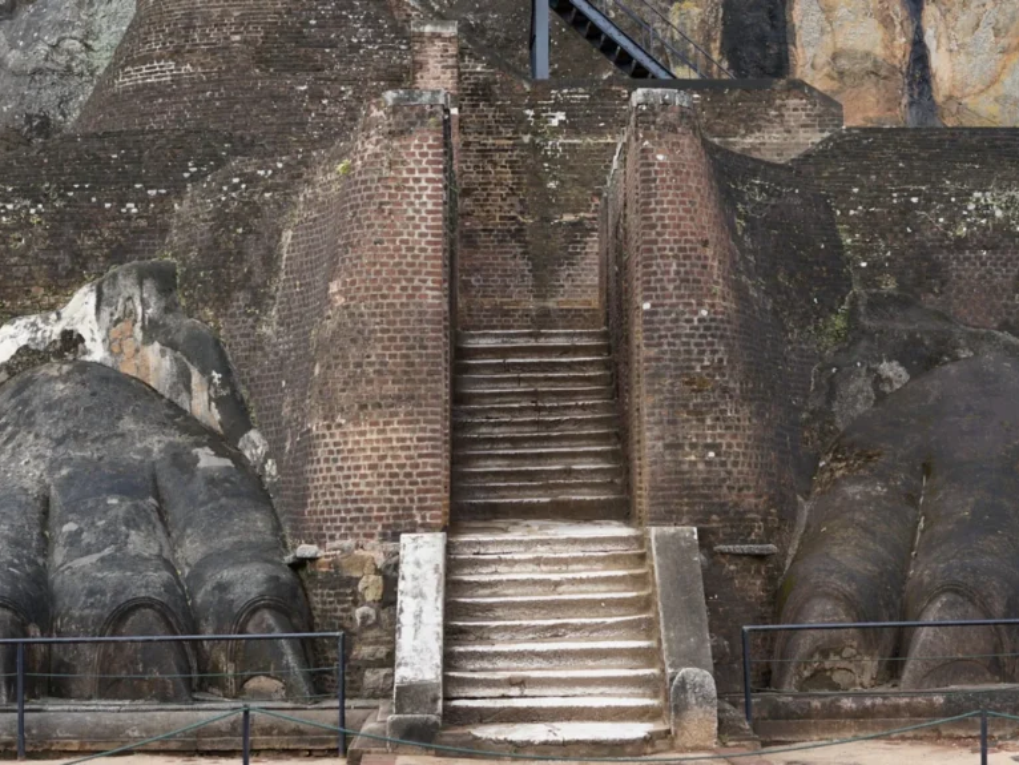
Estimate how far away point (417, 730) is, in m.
16.500
